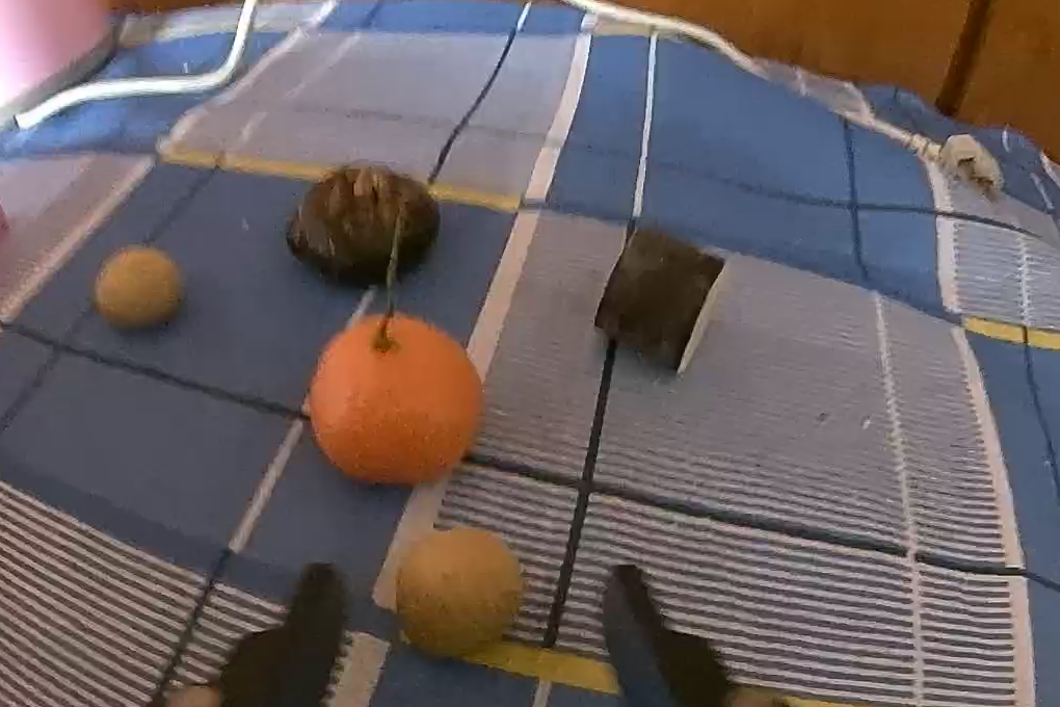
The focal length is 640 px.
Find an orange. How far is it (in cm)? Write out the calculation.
Pixel: (395, 407)
Endpoints: (312, 379), (479, 421)
Size in the image = sqrt((479 - 312)^2 + (421 - 379)^2) = 172 px
Real size: about 3.9 cm
Depth = focal length * real size / size in the image = 640 * 3.9 / 172 = 14.5 cm
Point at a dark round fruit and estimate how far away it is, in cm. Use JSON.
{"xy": [343, 224], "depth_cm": 18.9}
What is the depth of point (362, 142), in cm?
25.2
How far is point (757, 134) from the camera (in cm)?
24.5
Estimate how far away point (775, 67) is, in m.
0.321
